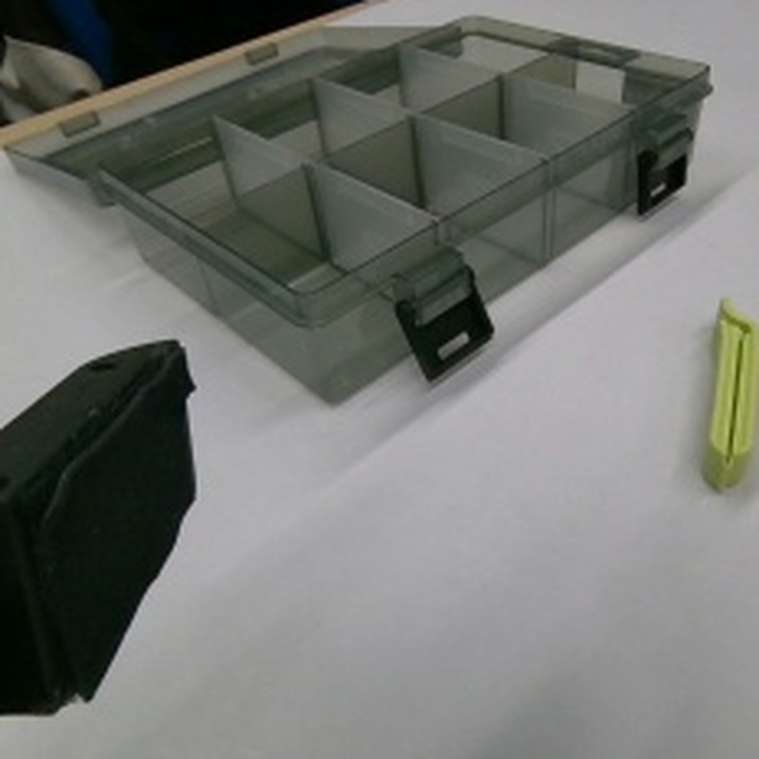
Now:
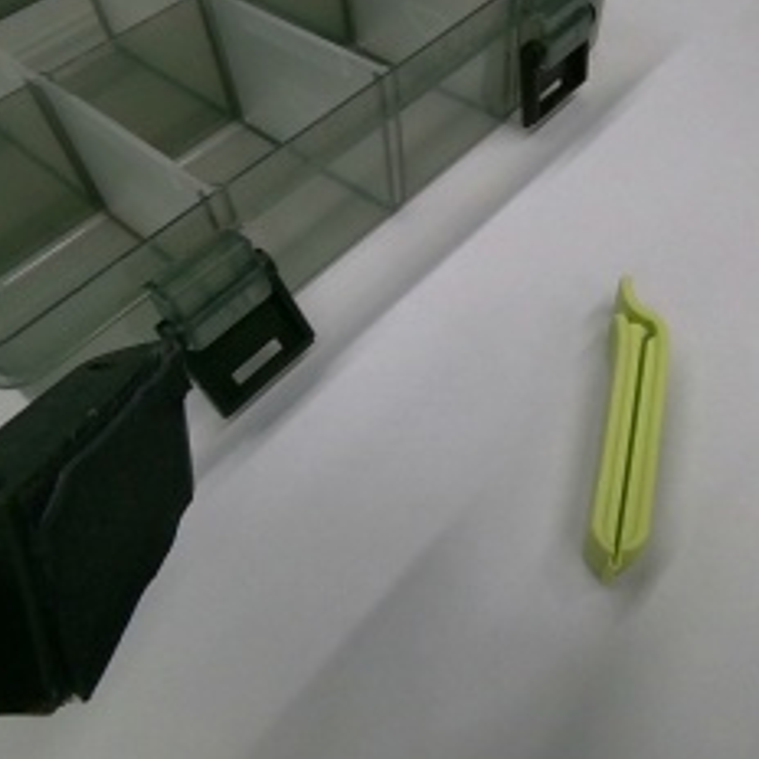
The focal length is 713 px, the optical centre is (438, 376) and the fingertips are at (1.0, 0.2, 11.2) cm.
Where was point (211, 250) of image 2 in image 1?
[433, 258]
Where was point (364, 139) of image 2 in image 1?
[531, 202]
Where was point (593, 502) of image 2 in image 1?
[709, 430]
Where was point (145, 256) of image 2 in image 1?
[389, 259]
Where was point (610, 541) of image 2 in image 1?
[724, 447]
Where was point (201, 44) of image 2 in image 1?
[406, 154]
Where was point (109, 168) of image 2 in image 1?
[348, 222]
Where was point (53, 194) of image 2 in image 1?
[292, 252]
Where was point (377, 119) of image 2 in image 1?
[541, 190]
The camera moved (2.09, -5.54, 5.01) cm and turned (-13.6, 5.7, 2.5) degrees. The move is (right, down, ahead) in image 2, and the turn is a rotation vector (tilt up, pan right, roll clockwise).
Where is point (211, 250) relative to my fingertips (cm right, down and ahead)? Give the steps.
In image 1: (433, 258)
Lens distortion: small
With the camera's turn undone = (433, 258) rotated by (13.6, -5.7, -2.5) degrees = (349, 74)
Disparity in y = 74 - 250 = -176 px
Pixels from centre = 74 - 376 = -302 px
Depth = (focal length * move down - pixels from centre * move ahead) / disparity = (713 * (-5.54) - (-302) * 5.01) / (-176) = (-3950.02 - (-1513.02)) / (-176) = -2437 / (-176) = 13.8 cm
Right of the camera = (x - centre x) * depth / focal length = (211 - 438) * 13.8 / 713 = -4.4 cm
Down from the camera = (y - centre y) * depth / focal length = (250 - 376) * 13.8 / 713 = -2.4 cm
From the fingertips = (right, down, depth) - fingertips = (-4.4, -2.4, 13.8) - (1.0, 0.2, 11.2) = (-5.4, -2.6, 2.6) cm
Between the fingers? no
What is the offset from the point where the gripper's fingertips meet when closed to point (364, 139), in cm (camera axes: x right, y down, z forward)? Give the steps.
In image 1: (531, 202)
Lens distortion: small
With the camera's turn undone = (531, 202) rotated by (13.6, -5.7, -2.5) degrees = (452, 7)
Disparity in y = 7 - 139 = -132 px
Pixels from centre = 7 - 376 = -369 px
Depth = (focal length * move down - pixels from centre * move ahead) / disparity = (713 * (-5.54) - (-369) * 5.01) / (-132) = (-3950.02 - (-1848.69)) / (-132) = -2101.33 / (-132) = 15.9 cm
Right of the camera = (x - centre x) * depth / focal length = (364 - 438) * 15.9 / 713 = -1.7 cm
Down from the camera = (y - centre y) * depth / focal length = (139 - 376) * 15.9 / 713 = -5.3 cm
From the fingertips = (right, down, depth) - fingertips = (-1.7, -5.3, 15.9) - (1.0, 0.2, 11.2) = (-2.7, -5.5, 4.7) cm
Between the fingers? no
